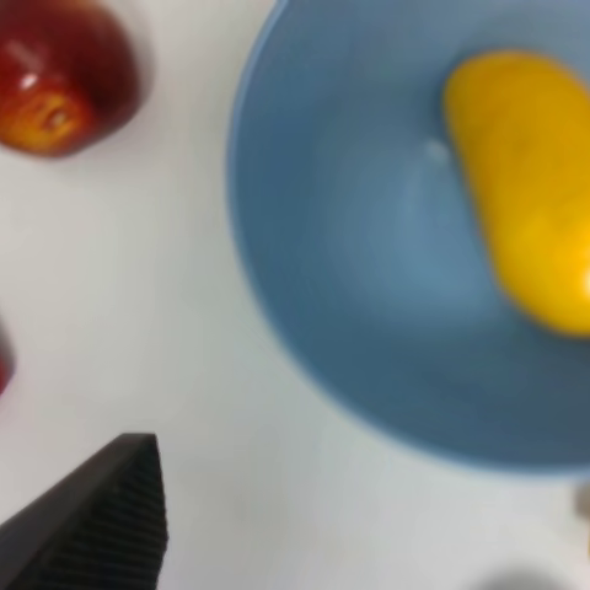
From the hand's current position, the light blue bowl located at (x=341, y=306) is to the left.
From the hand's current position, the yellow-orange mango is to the right.
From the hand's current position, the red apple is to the left.
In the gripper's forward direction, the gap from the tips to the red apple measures 0.233 m.
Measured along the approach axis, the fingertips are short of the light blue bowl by 0.152 m.
